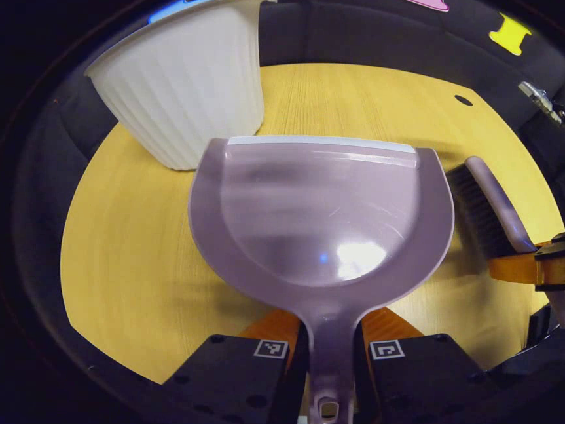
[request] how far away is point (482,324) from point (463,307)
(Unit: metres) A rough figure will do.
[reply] Approximately 0.04 m
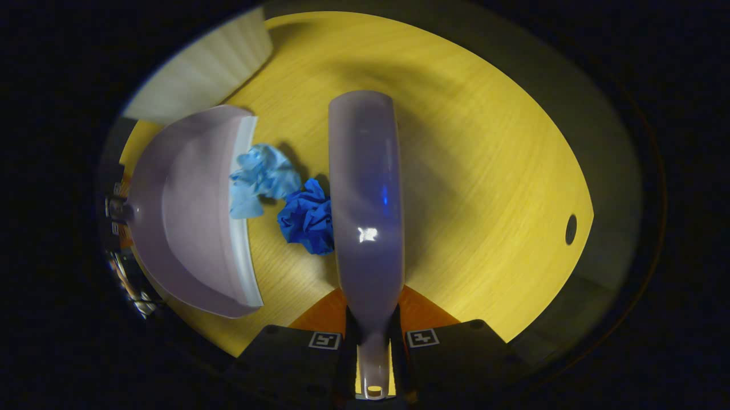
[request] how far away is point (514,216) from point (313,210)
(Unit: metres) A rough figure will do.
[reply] Approximately 0.16 m
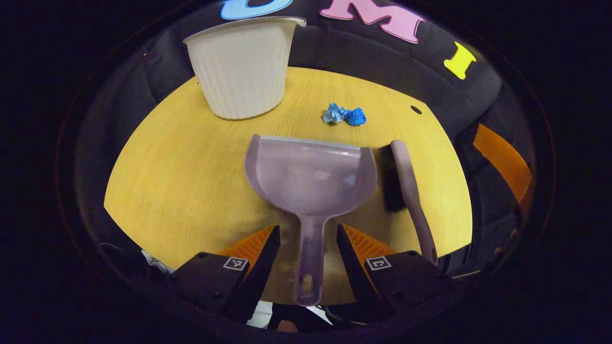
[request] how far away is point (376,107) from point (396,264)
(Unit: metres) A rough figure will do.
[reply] Approximately 0.45 m
